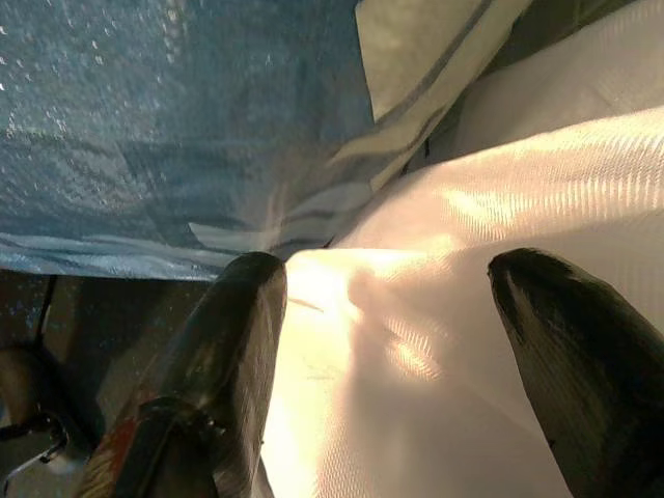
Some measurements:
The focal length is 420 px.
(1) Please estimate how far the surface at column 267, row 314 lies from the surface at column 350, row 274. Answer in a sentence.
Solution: Measured in 3D, the distance from the surface at column 267, row 314 to the surface at column 350, row 274 is 0.117 metres.
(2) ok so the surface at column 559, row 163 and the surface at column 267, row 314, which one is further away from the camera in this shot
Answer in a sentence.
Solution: Ranking the surface at column 559, row 163 and the surface at column 267, row 314 by depth, the farther comes out as the surface at column 559, row 163.
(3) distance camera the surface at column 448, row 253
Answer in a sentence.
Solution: The z-distance from the camera to the surface at column 448, row 253 is 0.148 metres.
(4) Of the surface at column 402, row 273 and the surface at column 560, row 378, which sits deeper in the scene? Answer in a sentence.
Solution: In terms of distance to the camera, between the surface at column 402, row 273 and the surface at column 560, row 378 the larger belongs to the surface at column 402, row 273.
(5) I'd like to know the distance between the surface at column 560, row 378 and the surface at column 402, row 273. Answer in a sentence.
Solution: A string stretched from the surface at column 560, row 378 to the surface at column 402, row 273 would measure 0.095 metres.
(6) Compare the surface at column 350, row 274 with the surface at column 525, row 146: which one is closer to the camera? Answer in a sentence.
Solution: The nearer to the camera, of the surface at column 350, row 274 and the surface at column 525, row 146, is the surface at column 525, row 146.
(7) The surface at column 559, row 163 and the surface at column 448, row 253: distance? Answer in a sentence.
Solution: The direct distance between the surface at column 559, row 163 and the surface at column 448, row 253 works out to 0.046 metres.
